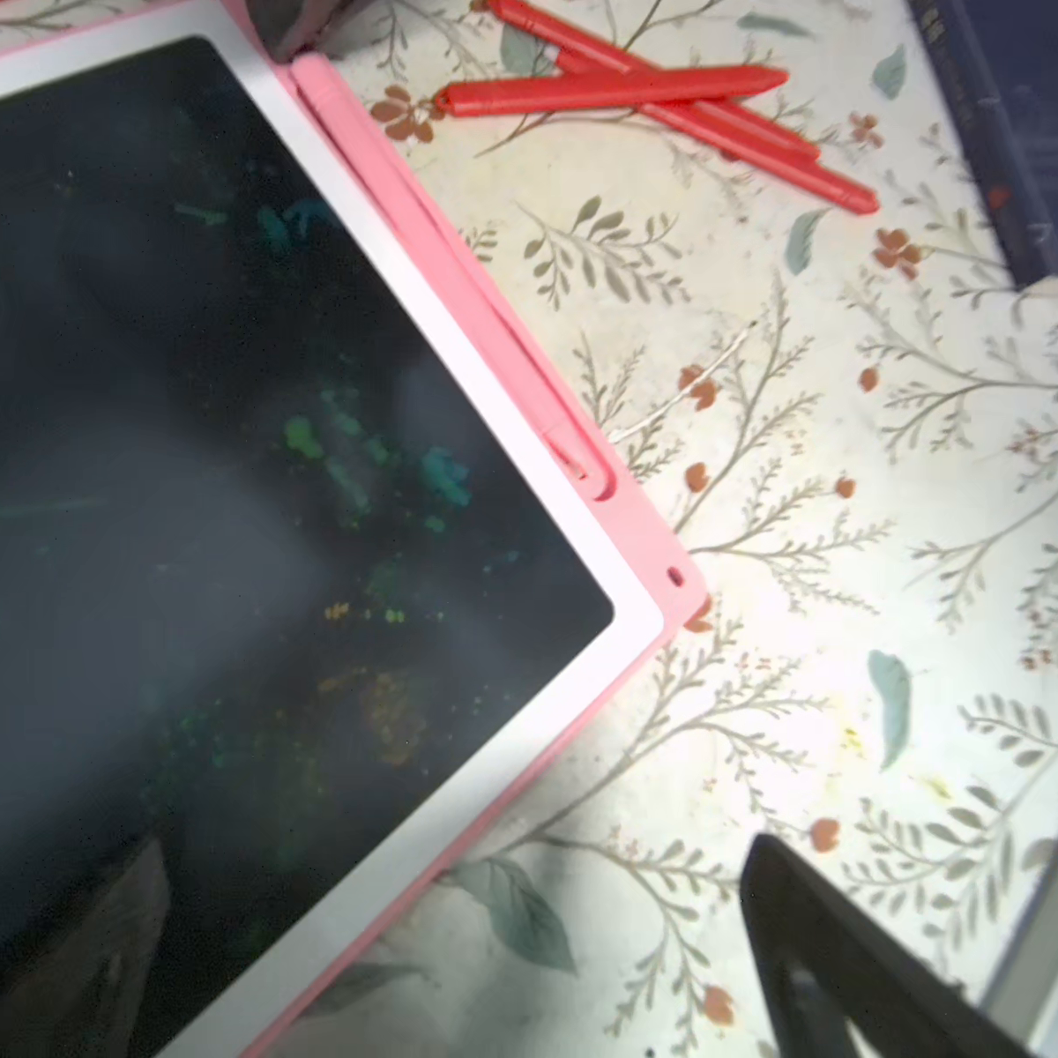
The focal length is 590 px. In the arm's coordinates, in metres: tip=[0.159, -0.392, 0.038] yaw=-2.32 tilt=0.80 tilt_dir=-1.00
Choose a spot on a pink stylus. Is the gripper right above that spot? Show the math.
Pink stylus: pixel (441, 264)
Spot straight below the gripper: (423, 839)
Offset right in the image ≈ 0.002 m
Offset up in the image ≈ 0.121 m
Image right, in the arm's axes = (cos(yaw), sin(yaw)) = (cos(-2.32), sin(-2.32)) = (-0.681, -0.732)
Image up, in the arm's axes = (-sin(yaw), cos(yaw)) = (0.732, -0.681)
Move = offset right · image right + offset up · image up = 0.002 · (-0.681, -0.732) + 0.121 · (0.732, -0.681) = (0.087, -0.084) m
Target = tip + move = (0.159, -0.392) + (0.087, -0.084) = (0.246, -0.476) m
Length of the move = √(0.087² + (-0.084)²) = 0.121 m
Lined up (within 0.02 m)? 0.121 ≥ 0.02, so no
